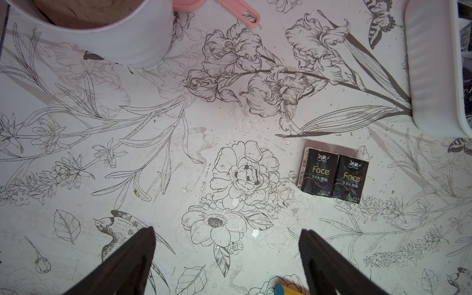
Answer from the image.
pink scoop position in the image:
<239, 12>
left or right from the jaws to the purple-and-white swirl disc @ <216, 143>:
Not in the image.
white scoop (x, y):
Not visible.
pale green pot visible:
No.
